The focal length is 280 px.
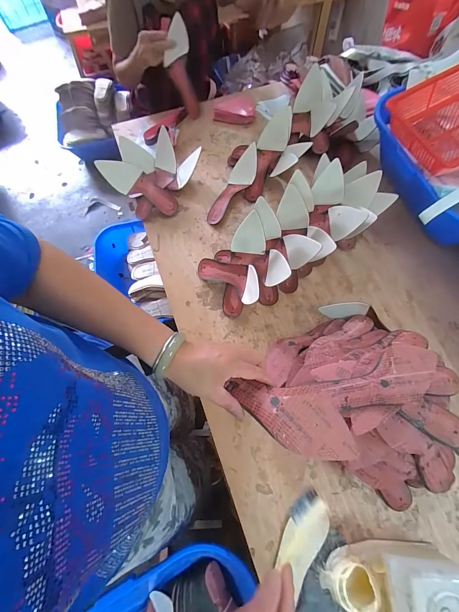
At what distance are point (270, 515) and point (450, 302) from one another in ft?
2.162

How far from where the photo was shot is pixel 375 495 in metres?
0.560

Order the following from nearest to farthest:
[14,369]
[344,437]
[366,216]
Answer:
[14,369] → [344,437] → [366,216]

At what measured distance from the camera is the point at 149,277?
4.546 feet

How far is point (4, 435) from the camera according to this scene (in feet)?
0.552

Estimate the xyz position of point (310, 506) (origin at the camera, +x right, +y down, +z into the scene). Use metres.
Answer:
(0.090, 0.221, 0.311)

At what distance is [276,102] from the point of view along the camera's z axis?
1.059 metres

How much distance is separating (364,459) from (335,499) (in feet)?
0.394

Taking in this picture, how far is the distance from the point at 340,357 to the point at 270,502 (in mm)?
324

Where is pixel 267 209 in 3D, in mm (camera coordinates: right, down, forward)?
(88, -224, 655)

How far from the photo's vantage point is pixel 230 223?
0.831 metres

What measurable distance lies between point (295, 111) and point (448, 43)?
87.3 centimetres

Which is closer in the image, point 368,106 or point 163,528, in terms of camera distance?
point 163,528

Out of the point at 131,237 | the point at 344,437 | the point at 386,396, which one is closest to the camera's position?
the point at 344,437

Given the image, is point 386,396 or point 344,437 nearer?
point 344,437

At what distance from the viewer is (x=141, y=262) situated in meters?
1.477

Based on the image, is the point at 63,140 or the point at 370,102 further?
the point at 63,140

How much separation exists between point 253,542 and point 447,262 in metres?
0.796

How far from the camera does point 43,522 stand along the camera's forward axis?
17.6 cm

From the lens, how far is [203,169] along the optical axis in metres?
0.921

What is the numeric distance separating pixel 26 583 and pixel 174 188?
88.5 cm

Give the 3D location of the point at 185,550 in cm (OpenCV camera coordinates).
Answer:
(-9.4, 52.7, 60.9)

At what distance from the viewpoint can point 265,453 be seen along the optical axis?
0.596 meters
